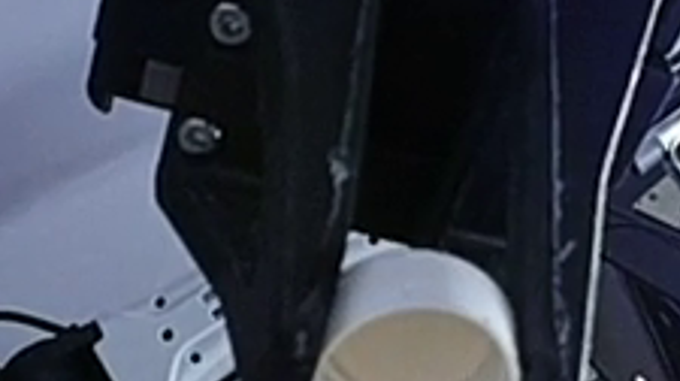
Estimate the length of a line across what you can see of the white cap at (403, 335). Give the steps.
True size: about 2.2 cm
Edge pixels: (329, 315), (518, 368)
Size in the image = sqrt((518 - 329)^2 + (368 - 315)^2) = 196 px
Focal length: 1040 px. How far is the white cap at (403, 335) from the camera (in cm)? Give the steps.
Distance from the camera = focal length * true size / size in the image = 1040 * 2.2 / 196 = 11.7 cm
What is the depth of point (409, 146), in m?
0.184
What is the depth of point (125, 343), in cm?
52.5
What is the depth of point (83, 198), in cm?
74.6
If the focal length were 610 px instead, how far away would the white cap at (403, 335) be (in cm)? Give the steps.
Distance from the camera = focal length * true size / size in the image = 610 * 2.2 / 196 = 6.8 cm
